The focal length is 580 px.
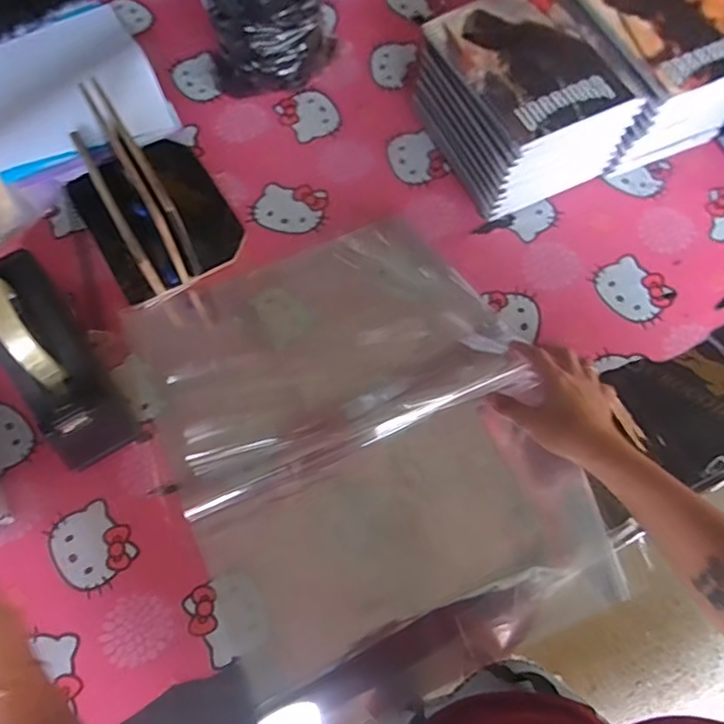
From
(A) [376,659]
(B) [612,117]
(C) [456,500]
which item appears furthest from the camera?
(B) [612,117]

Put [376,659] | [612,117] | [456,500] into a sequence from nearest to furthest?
[376,659]
[456,500]
[612,117]

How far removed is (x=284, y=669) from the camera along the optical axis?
1.665ft

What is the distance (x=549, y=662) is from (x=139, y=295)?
129.6 centimetres

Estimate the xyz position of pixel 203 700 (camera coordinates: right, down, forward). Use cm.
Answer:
(-14.4, 30.8, 48.9)

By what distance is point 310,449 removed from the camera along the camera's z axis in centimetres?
57.8

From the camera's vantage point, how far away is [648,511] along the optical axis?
1.558ft

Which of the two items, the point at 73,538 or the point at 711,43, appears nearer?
the point at 73,538

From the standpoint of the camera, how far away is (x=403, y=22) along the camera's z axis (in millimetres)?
858

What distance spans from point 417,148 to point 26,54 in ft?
1.846

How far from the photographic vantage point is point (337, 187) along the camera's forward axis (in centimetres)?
73.9

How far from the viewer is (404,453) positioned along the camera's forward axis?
1.928ft

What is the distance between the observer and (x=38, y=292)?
0.555 meters

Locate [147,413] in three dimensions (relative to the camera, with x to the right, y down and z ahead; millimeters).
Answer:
(-230, 57, 605)

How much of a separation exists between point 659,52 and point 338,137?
1.216 ft

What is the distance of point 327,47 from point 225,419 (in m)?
0.533

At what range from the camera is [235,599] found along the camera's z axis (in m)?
0.526

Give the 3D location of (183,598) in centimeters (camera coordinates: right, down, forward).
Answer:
(-17.3, 22.8, 52.8)

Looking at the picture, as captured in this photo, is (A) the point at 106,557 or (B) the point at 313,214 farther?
(B) the point at 313,214

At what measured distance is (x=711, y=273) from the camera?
70.8cm

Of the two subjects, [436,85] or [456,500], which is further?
[436,85]

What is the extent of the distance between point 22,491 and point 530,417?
51.6 cm

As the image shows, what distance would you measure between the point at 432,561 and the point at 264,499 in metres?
0.177
